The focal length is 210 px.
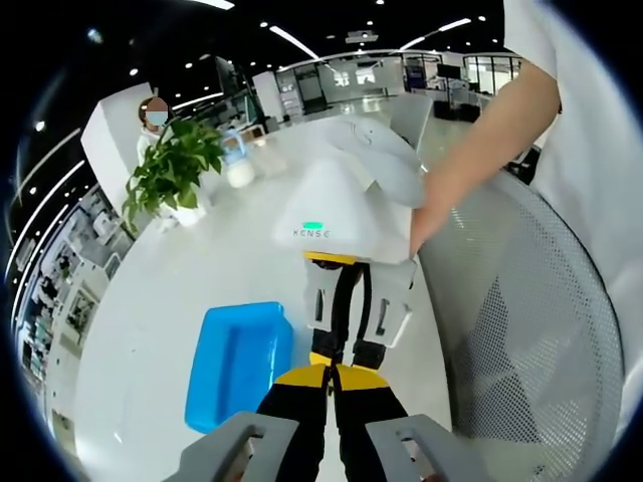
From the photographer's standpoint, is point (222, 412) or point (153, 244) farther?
point (153, 244)

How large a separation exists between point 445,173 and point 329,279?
0.137 m

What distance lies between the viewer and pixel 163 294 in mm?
385

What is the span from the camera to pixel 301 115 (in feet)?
14.991

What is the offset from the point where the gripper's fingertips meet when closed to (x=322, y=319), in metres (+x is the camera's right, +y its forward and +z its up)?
(-0.012, 0.050, 0.012)

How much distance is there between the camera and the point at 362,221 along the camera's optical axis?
0.287 ft

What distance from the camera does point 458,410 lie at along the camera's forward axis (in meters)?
0.169

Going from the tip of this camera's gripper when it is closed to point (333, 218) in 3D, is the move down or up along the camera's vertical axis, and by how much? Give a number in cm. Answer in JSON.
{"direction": "up", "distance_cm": 7.7}

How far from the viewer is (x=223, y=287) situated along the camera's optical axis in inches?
13.88

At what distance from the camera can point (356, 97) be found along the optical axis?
4243 millimetres

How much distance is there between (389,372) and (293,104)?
610.3cm

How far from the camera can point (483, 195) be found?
0.208 m

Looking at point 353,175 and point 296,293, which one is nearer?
point 353,175

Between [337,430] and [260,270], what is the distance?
282 millimetres

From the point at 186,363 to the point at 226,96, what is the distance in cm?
568.9

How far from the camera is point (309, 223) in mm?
93

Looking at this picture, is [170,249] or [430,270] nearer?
[430,270]

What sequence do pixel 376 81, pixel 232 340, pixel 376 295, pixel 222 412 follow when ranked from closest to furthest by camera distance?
pixel 376 295 < pixel 222 412 < pixel 232 340 < pixel 376 81

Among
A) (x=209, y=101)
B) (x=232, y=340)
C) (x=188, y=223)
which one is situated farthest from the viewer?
(x=209, y=101)

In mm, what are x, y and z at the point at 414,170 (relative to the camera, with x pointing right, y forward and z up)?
(35, 82, 40)

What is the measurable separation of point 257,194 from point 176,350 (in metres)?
0.479

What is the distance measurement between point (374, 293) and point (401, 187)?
0.277ft

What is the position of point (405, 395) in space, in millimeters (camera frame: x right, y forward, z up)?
(77, 185, -143)

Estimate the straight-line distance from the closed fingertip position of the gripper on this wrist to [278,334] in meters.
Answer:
0.131

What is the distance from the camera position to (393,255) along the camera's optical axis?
11.1 centimetres

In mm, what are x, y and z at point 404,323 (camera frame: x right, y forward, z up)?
(51, 140, -44)

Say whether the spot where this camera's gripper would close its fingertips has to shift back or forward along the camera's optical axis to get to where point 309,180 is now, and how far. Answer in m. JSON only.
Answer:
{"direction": "back", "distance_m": 0.018}
